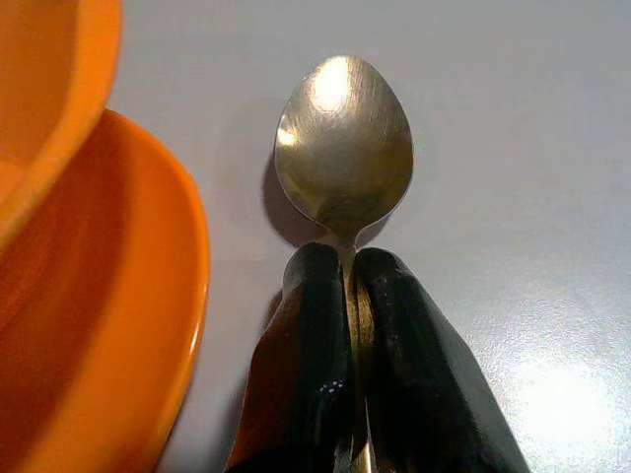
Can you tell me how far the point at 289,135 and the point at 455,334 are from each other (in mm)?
69

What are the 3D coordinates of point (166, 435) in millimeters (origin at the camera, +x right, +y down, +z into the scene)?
(-34, 46, 91)

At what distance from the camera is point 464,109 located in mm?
138

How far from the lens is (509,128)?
0.134 metres

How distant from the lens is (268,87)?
14.9 centimetres

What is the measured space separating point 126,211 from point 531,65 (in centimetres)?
14.6

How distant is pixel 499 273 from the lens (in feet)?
0.374

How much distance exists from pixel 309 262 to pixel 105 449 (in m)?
0.065

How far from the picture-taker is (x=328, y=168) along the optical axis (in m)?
0.111

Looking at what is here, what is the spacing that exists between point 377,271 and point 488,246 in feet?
0.174

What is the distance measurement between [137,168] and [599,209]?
0.137m

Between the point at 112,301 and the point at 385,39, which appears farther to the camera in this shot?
the point at 385,39

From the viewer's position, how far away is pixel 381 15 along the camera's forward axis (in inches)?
6.30

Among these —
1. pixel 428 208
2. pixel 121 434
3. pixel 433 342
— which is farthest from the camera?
pixel 428 208

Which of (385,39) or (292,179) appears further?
(385,39)

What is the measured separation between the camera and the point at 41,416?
0.100 m

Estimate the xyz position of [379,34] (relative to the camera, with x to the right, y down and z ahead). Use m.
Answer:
(0.024, -0.077, 0.156)

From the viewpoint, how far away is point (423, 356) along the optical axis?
2.41 inches

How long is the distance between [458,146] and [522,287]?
0.162 ft

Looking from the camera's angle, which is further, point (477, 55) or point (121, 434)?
point (477, 55)

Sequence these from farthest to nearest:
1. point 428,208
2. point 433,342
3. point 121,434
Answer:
1. point 428,208
2. point 121,434
3. point 433,342

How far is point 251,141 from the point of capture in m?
0.139

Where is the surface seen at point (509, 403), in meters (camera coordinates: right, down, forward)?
(0.048, 0.043, 0.101)
